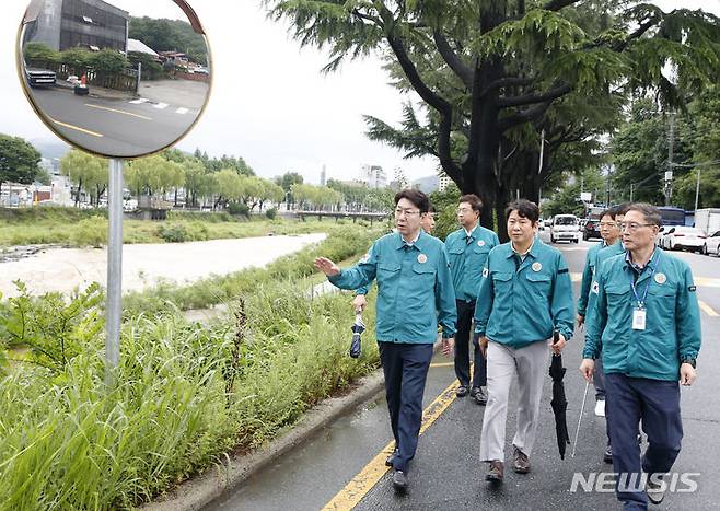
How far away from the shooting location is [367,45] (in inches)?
477

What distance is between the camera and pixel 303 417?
4.77 metres

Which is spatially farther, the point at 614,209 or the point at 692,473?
the point at 614,209

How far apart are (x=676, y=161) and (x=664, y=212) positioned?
19161mm

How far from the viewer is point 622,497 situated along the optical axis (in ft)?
10.9

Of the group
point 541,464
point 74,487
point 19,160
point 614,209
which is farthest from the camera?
point 19,160

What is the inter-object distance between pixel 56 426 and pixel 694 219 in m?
47.2

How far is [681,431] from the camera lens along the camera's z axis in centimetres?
336

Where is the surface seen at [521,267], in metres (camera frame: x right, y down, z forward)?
(1.05, 0.08, 4.12)

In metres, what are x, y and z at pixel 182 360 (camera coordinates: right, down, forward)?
(-1.22, 0.72, 4.34)

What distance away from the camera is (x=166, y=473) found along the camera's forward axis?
3.47 metres

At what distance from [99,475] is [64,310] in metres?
1.77

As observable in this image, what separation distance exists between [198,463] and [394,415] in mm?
1249

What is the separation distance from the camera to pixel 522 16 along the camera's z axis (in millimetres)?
11453

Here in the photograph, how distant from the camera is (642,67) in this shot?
434 inches

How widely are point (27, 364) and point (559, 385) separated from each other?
139 inches

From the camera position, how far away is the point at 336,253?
29.4 meters

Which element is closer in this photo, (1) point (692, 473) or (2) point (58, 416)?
(2) point (58, 416)

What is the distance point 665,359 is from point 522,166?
24853 millimetres

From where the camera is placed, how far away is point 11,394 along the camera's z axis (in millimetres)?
3703

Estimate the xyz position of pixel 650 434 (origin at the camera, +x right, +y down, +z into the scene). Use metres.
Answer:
(1.54, 0.95, 3.37)

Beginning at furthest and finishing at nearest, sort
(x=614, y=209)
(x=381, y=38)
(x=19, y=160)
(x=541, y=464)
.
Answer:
(x=19, y=160), (x=381, y=38), (x=614, y=209), (x=541, y=464)

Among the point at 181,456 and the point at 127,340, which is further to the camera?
the point at 127,340
